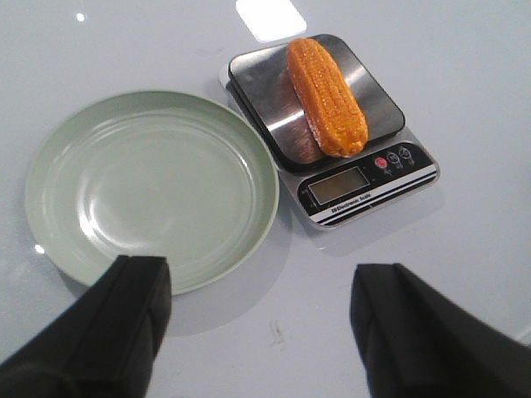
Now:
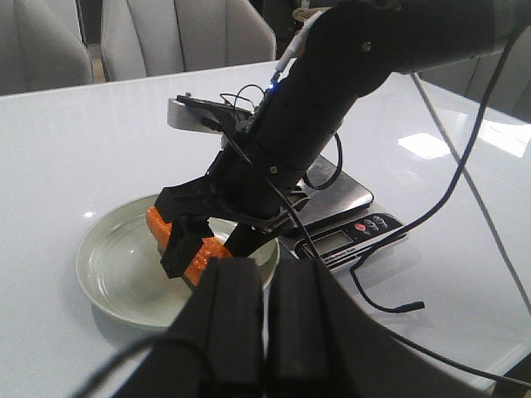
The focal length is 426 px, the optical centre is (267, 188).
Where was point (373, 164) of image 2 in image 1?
[410, 56]
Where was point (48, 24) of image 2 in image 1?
out of view
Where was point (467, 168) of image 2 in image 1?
[523, 73]
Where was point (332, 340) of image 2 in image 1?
on the gripper
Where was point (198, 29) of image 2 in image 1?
out of view
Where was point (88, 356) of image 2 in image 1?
[45, 313]
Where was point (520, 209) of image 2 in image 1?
out of view
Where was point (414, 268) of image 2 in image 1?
[434, 218]
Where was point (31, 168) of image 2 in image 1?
out of view
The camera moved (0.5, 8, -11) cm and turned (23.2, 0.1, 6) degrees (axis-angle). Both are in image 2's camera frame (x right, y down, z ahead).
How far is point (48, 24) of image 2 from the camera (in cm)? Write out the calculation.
Same point in image 1: out of view, so can't triangulate
Estimated depth: about 97.1 cm
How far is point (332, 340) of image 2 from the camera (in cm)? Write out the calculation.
Same point in image 1: it moves with the camera, so can't triangulate
Estimated depth: about 7.8 cm
